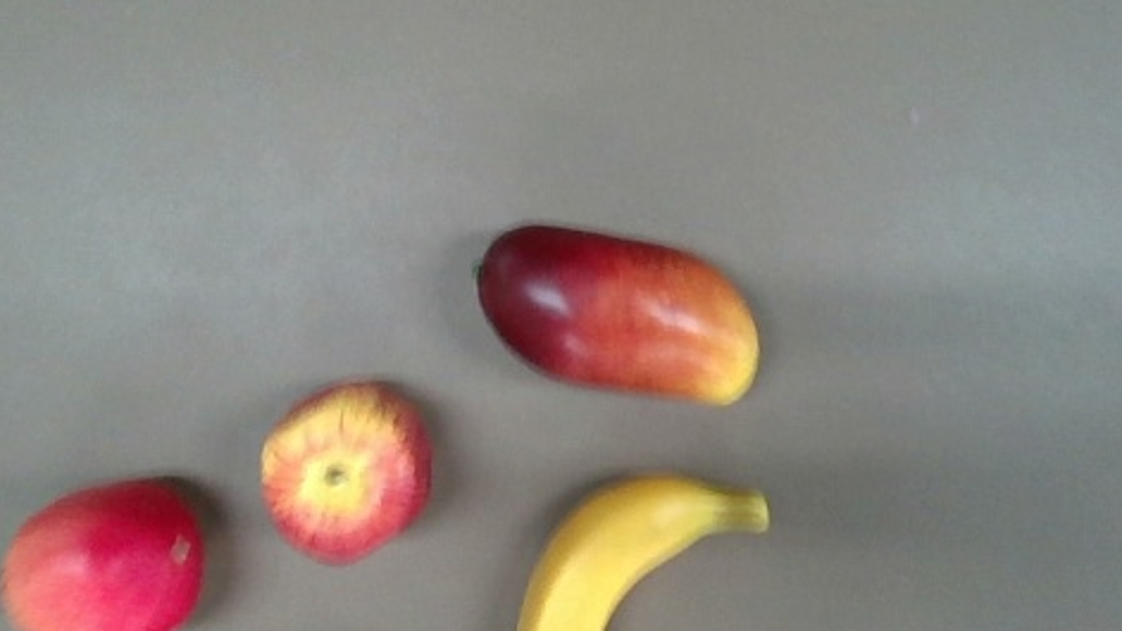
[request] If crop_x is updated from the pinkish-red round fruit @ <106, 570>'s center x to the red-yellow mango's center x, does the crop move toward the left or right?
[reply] Right
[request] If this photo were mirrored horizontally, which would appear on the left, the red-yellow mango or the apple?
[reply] The red-yellow mango
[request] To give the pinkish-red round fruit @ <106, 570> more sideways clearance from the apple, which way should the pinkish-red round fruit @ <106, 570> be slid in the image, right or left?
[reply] Left
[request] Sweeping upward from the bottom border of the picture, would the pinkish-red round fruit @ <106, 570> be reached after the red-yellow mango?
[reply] No
